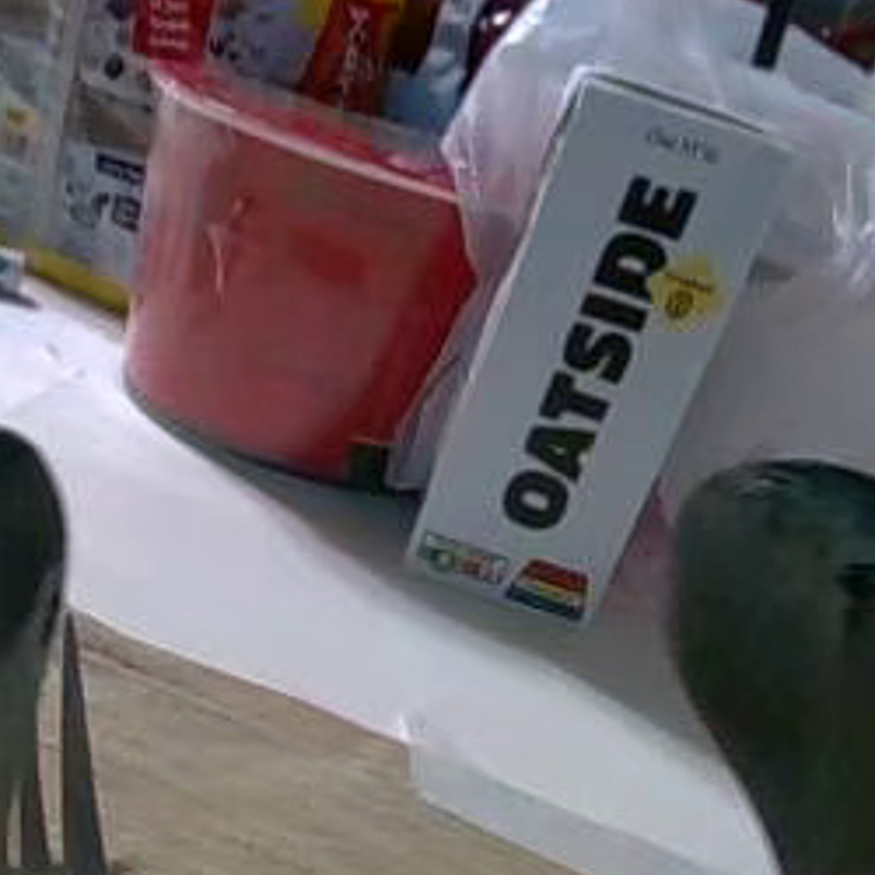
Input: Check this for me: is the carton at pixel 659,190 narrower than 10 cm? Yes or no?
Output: Yes.
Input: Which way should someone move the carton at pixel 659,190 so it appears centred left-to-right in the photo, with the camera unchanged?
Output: Left.
